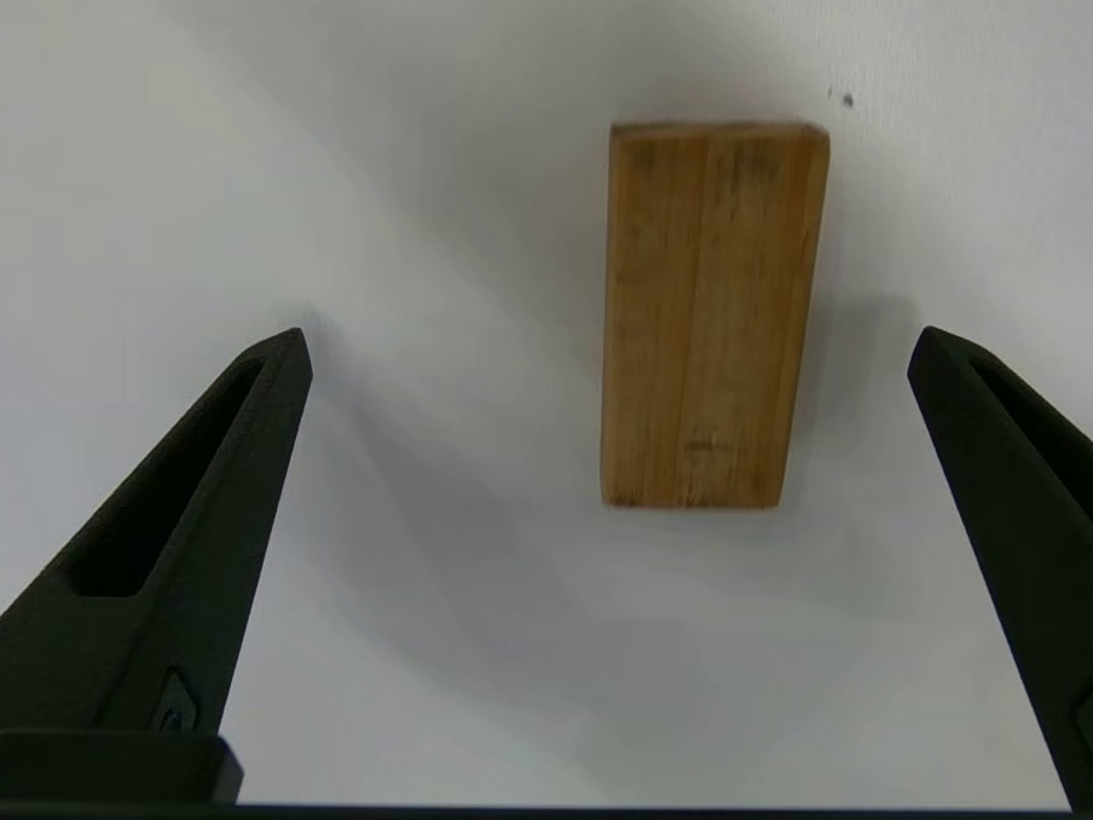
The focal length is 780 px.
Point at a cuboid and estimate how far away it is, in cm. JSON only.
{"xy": [707, 311], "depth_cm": 12.2}
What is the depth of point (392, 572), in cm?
16.7
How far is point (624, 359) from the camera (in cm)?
12.6
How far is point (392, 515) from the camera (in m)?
0.16
